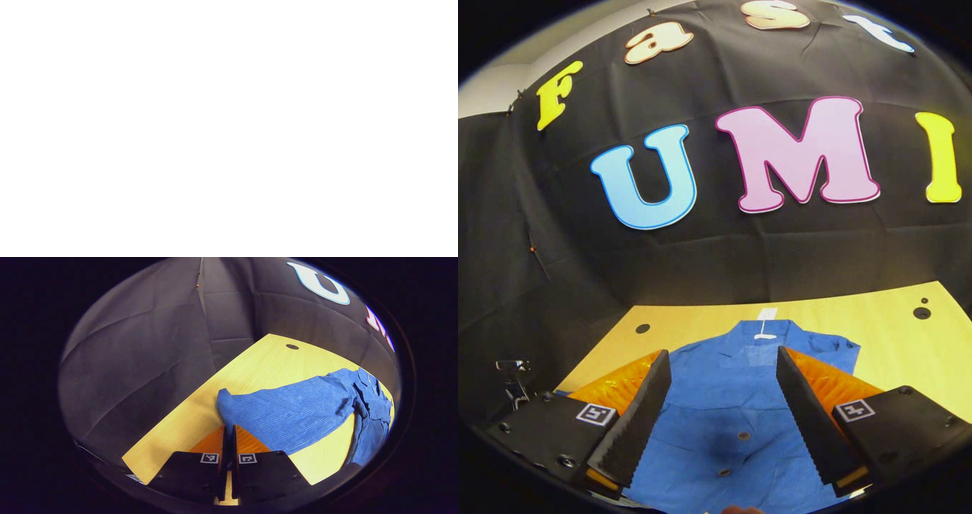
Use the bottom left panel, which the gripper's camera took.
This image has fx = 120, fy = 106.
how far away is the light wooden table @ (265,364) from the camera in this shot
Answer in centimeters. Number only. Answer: 28.8
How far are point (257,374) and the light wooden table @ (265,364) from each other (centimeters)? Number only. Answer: 5.6
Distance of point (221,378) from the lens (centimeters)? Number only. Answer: 24.9
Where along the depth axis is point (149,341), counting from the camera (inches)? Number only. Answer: 14.3
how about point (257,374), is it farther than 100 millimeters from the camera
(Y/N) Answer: Y
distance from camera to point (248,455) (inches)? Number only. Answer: 2.8
